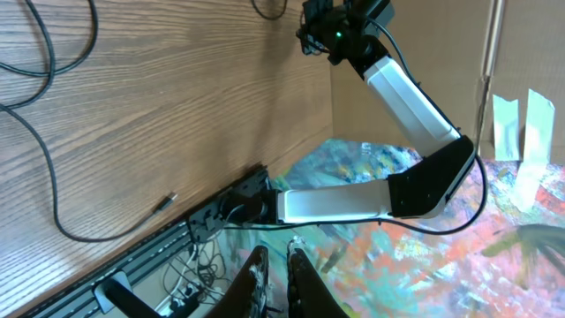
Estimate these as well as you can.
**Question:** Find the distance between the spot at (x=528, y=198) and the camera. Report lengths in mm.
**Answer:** The spot at (x=528, y=198) sits about 788 millimeters away.

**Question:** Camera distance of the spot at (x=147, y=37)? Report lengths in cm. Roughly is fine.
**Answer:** About 45 centimeters.

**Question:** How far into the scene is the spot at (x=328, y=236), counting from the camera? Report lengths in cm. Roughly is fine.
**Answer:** The spot at (x=328, y=236) sits about 127 centimeters away.

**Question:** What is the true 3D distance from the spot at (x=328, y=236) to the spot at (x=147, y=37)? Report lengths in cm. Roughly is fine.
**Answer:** About 106 centimeters, straight-line.

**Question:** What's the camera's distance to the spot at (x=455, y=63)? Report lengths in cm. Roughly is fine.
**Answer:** It's roughly 75 centimeters from the lens.

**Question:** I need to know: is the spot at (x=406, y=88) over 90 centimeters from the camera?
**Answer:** no

